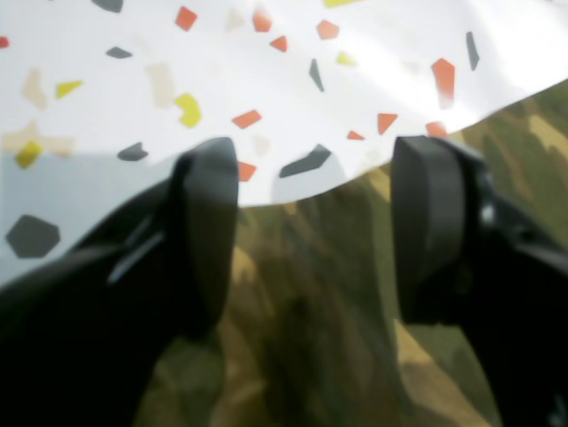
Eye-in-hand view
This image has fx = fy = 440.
**Check which of the spot at [108, 6] and the spot at [438, 351] is farther from the camera. Reply in plain English.**
Looking at the spot at [108, 6] and the spot at [438, 351], the one further back is the spot at [108, 6].

**At what distance from the camera does the spot at [133, 40] appear in meters? Reply in plain English.**
Measured from the camera, the spot at [133, 40] is 0.160 m away.

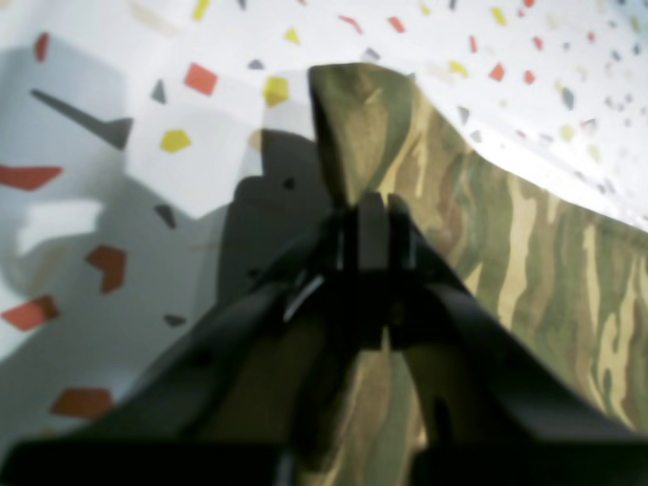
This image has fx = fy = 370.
**Check which of the spot at [377, 156] and the spot at [38, 332] is farther from the camera. Reply in plain English.**
Looking at the spot at [377, 156] and the spot at [38, 332], the one further back is the spot at [377, 156].

**At what distance from the camera does the spot at [642, 218] appear in meters? Reply in plain English.**
Measured from the camera, the spot at [642, 218] is 0.206 m away.

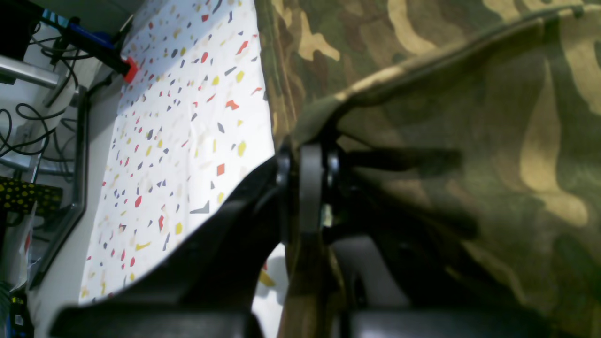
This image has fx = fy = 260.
**Check which of the spot at [595, 252] and the spot at [169, 161] is farther from the camera. Reply in plain English.**
Looking at the spot at [595, 252] and the spot at [169, 161], the one further back is the spot at [169, 161].

**At what distance from the camera does the spot at [533, 127] appear in meters? Reply in plain English.**
Measured from the camera, the spot at [533, 127] is 0.084 m away.

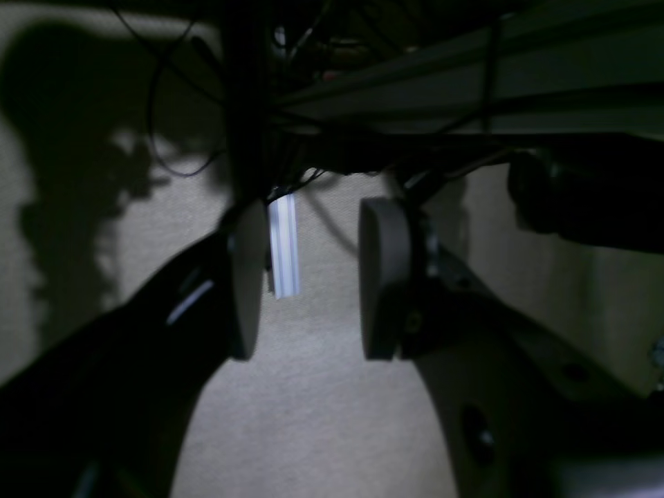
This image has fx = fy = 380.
**Check which of the spot at [458, 97] and the spot at [535, 60] is farther from the camera. Reply in plain English.**
Looking at the spot at [458, 97] and the spot at [535, 60], the one further back is the spot at [458, 97].

**At what distance from the camera does the spot at [496, 72] appear in meters? Reply in plain English.**
Measured from the camera, the spot at [496, 72] is 0.217 m away.

